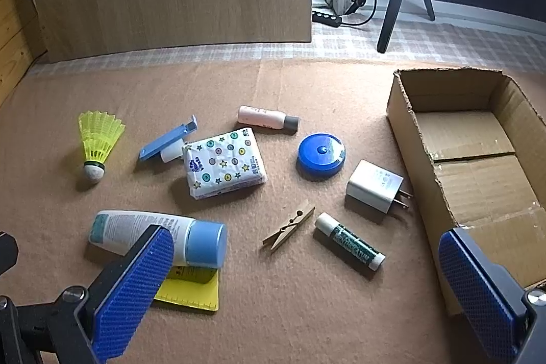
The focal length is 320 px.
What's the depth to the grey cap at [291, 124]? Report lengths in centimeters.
The grey cap at [291, 124] sits about 35.5 centimeters away.
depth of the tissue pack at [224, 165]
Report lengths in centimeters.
About 29.4 centimeters from the camera.
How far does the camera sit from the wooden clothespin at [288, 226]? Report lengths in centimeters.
27.5 centimeters, roughly.
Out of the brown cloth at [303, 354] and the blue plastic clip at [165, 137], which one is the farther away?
The blue plastic clip is more distant.
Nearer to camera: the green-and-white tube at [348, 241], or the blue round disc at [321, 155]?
the green-and-white tube
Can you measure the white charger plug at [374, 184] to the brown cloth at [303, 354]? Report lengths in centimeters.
About 16.5 centimeters, straight-line.
